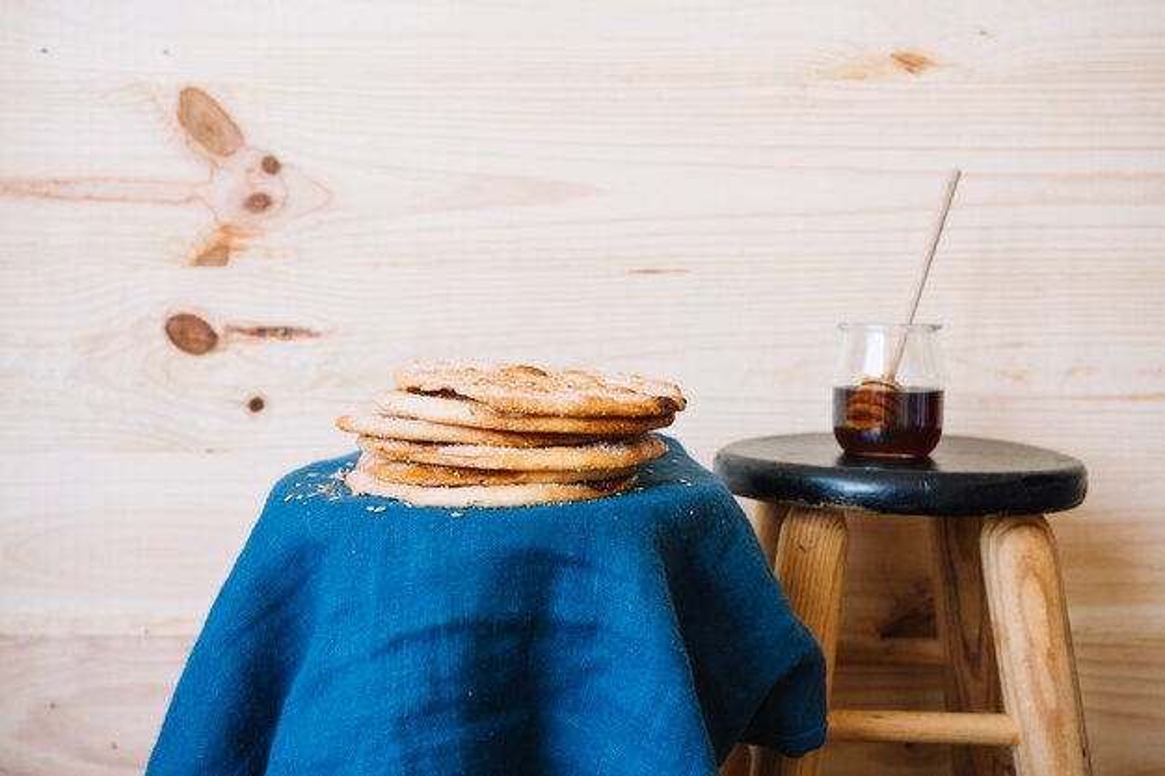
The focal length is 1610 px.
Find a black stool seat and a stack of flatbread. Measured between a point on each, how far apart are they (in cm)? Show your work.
Black stool seat: pixel (905, 479), depth ≈ 111.2 cm
Stack of flatbread: pixel (508, 436), depth ≈ 98.6 cm
Offset across the image ≈ 26.9 cm
Depth offset = 111.2 - 98.6 = 12.6 cm
Distance = √(offset across the image² + depth offset²) = √(26.9² + 12.6²) = 29.7 cm
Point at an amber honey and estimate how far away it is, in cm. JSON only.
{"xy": [886, 419], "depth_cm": 120.0}
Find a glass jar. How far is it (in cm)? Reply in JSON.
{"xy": [888, 389], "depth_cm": 120.6}
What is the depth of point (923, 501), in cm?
110.8
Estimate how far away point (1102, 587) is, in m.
1.445
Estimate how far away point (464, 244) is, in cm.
142.5
